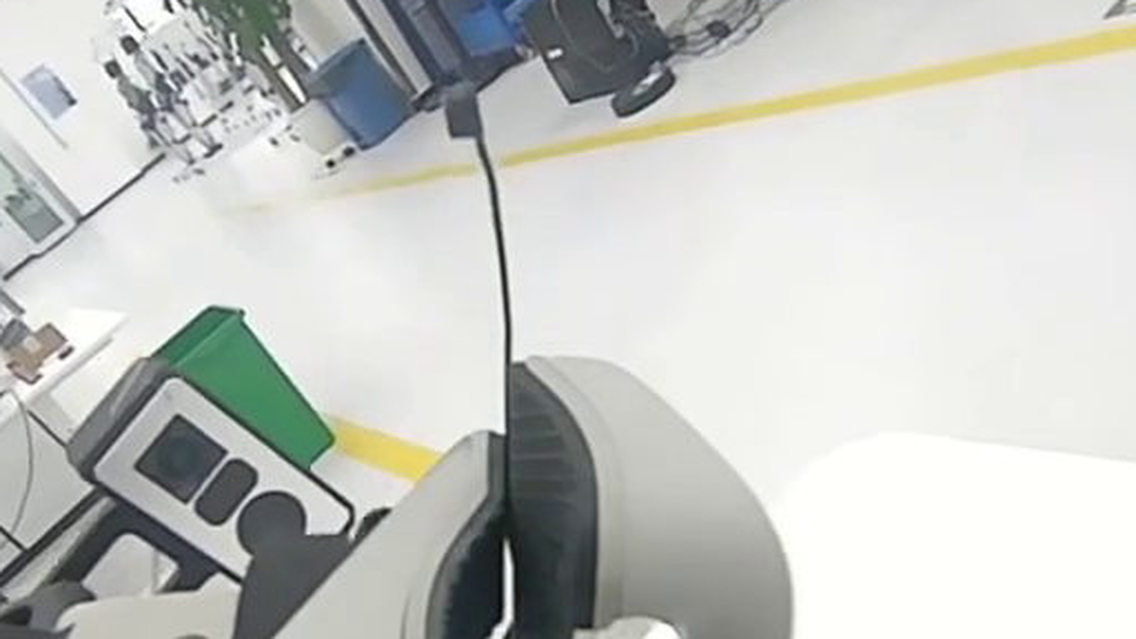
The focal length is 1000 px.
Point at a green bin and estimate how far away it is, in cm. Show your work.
Location: (214, 349)
Edge pixels: (185, 324), (332, 445)
Size in the image = √((332 - 185)² + (445 - 324)²) = 190 px
Physical size ≈ 49.8 cm
Distance = focal length · physical size / size in the image = 1000 · 49.8 / 190 = 262.1 cm
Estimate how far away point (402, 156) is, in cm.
484.9
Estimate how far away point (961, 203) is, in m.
1.91
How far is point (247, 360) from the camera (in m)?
2.52
